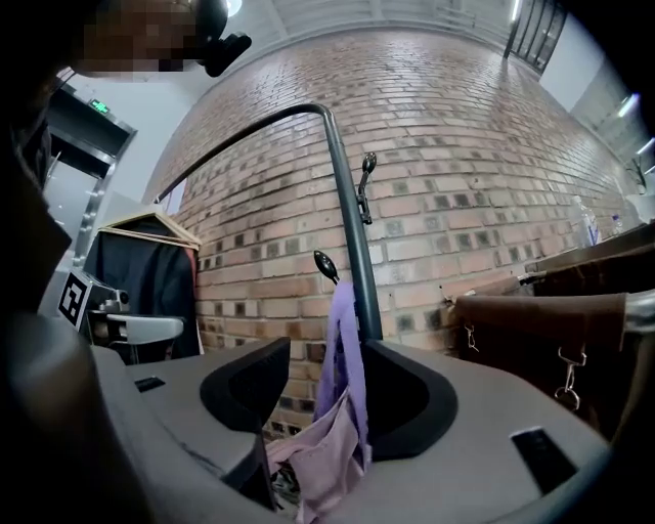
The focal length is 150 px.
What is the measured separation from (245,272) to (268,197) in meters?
0.281

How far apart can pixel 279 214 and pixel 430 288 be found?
49.4cm

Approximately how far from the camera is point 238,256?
0.506m

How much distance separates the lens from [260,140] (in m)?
0.606

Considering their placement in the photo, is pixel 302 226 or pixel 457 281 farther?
pixel 302 226

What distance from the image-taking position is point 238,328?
0.461m

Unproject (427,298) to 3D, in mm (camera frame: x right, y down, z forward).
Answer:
(250, 91, 344)

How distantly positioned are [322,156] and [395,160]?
0.251 m

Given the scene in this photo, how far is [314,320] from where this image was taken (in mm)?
404

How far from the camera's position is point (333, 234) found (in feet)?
1.416

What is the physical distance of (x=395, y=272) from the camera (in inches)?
14.72

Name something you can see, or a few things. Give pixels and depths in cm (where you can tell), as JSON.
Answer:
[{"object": "wooden hanger", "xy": [154, 236]}, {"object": "black hook", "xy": [325, 267], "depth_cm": 18.2}]

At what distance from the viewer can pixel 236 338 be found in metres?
0.457

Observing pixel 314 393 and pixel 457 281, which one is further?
pixel 314 393

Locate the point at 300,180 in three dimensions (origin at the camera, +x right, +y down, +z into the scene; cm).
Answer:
(-9.4, -28.2, 49.5)

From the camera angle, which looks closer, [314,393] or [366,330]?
[366,330]

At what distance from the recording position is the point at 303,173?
0.497m

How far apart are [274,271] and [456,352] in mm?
560
